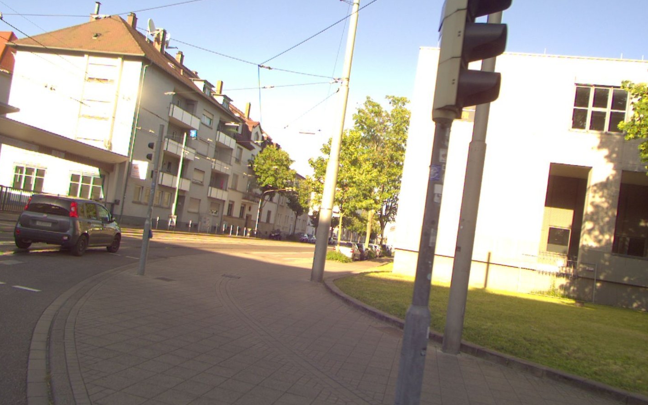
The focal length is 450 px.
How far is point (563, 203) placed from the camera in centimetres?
2572

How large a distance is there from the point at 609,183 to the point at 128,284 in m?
21.8

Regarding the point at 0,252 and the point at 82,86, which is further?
the point at 82,86

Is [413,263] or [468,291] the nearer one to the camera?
[468,291]

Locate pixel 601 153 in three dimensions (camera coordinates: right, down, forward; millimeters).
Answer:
(13519, -2298, 21677)

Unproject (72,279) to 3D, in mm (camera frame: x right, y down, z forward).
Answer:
(-4830, 1430, 8692)

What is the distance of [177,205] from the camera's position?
4342 centimetres

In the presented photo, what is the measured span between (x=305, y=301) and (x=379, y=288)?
4541 millimetres

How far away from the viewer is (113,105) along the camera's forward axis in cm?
3513

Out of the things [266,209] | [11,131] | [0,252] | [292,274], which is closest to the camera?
[0,252]

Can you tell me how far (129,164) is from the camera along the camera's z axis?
3502cm

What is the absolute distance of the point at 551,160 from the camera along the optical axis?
2217 centimetres

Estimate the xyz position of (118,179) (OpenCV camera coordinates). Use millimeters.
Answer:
(-15678, -1691, 34675)

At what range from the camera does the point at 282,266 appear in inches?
760

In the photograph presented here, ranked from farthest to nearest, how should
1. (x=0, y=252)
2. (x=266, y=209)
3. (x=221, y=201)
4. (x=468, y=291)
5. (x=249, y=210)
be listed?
(x=266, y=209) > (x=249, y=210) > (x=221, y=201) > (x=0, y=252) > (x=468, y=291)

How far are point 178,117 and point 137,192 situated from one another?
8.25 meters

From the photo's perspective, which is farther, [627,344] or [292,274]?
[292,274]

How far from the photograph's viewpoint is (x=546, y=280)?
71.3ft

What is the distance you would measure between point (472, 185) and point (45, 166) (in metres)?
38.2

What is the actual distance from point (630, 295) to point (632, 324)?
9559mm

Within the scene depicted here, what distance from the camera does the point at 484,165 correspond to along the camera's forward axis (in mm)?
6988

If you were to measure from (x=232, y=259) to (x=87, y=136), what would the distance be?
75.3ft

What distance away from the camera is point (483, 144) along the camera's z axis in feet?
22.9
